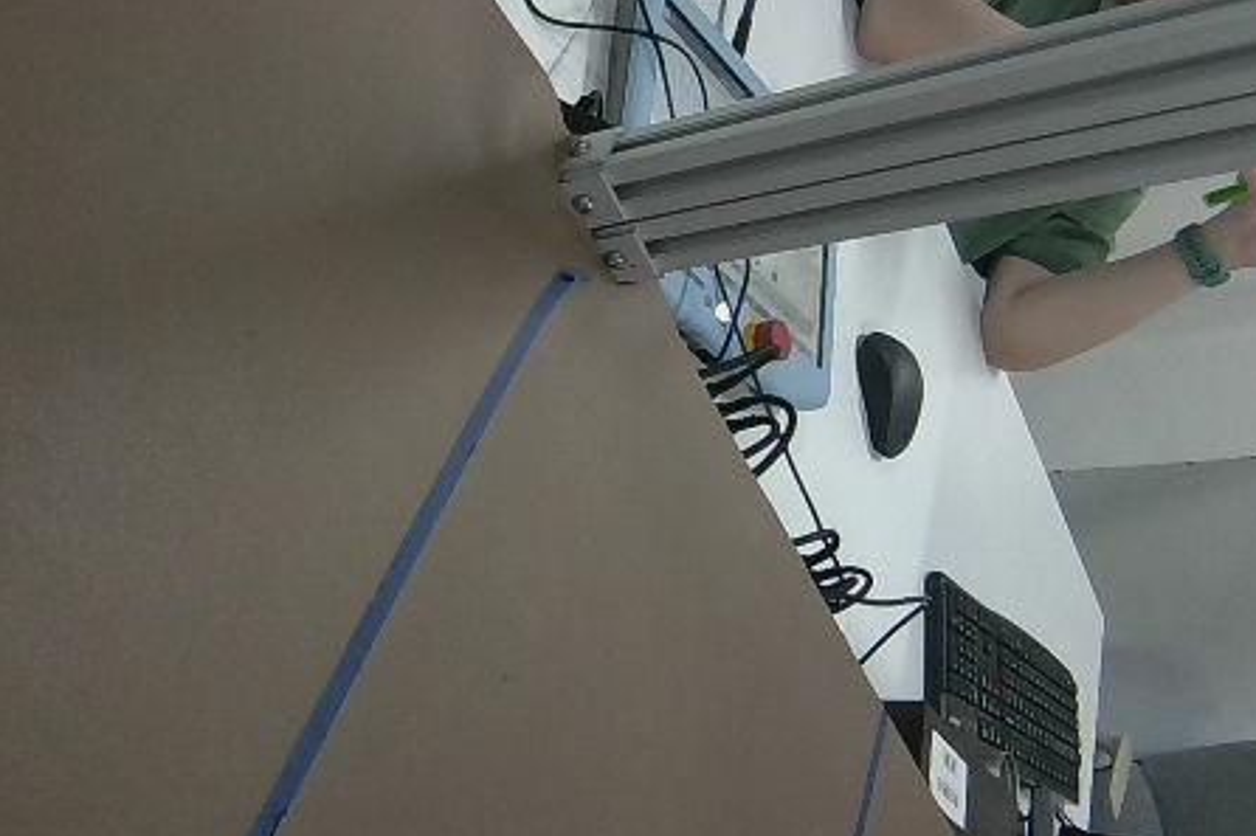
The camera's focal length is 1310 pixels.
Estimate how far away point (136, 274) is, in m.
0.388
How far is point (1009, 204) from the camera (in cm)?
50.2
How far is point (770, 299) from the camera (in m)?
0.926
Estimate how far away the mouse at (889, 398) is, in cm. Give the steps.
Real size ≈ 10.4 cm
Edges: (889, 336), (889, 457)
Size in pixels = 457 - 336 = 121 px
Distance from the camera = focal length · real size / size in pixels = 1310 · 10.4 / 121 = 112.6 cm
